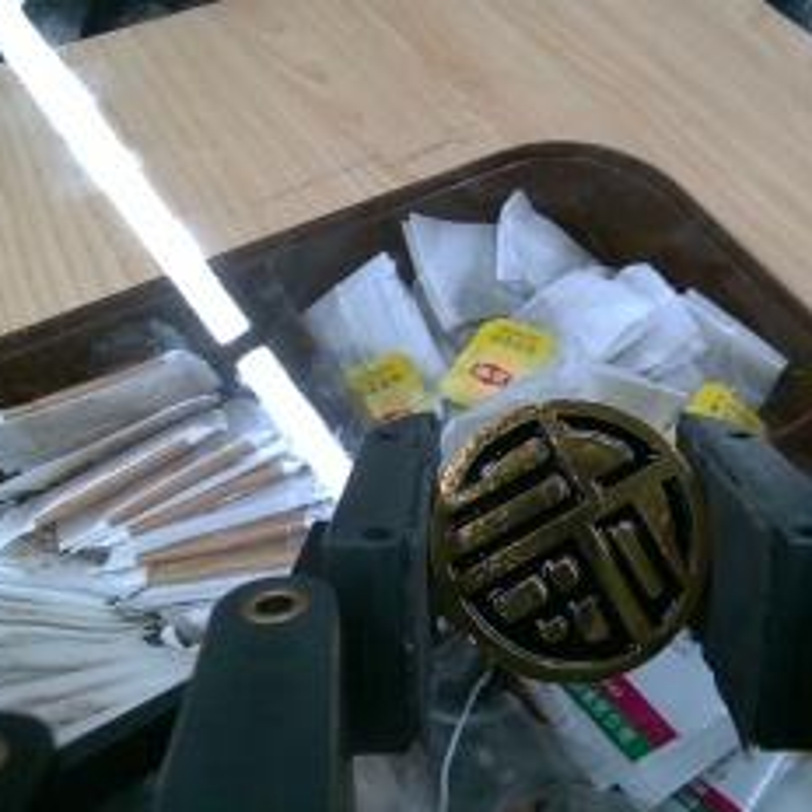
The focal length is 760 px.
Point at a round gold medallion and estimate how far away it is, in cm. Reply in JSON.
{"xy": [568, 512], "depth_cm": 8.9}
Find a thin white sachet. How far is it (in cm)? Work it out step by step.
Location: (33, 432)
Endpoints: (80, 385), (98, 438)
Apparent size = sqrt((98 - 80)^2 + (438 - 385)^2) = 56 px
Physical size: about 1.5 cm
Distance from the camera = focal length * physical size / apparent size = 760 * 1.5 / 56 = 20.4 cm
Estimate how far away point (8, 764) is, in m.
0.05
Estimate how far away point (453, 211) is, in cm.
25.1
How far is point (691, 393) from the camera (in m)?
0.24
